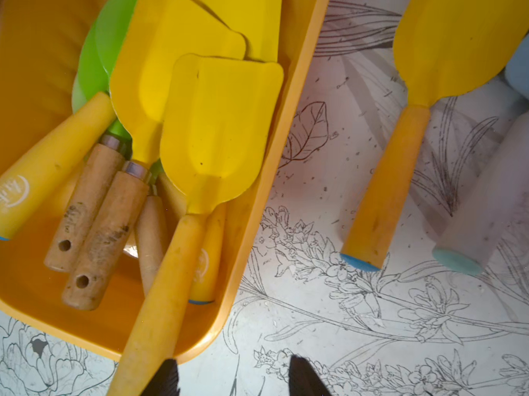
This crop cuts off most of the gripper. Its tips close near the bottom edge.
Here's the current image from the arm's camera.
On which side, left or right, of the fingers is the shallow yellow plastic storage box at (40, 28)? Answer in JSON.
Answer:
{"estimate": "left"}
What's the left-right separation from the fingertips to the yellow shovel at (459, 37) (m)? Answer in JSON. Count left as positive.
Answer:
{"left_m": -0.142}
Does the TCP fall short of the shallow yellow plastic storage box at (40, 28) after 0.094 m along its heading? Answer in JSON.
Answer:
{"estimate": true}
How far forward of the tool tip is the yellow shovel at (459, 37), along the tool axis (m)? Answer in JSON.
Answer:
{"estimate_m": 0.138}
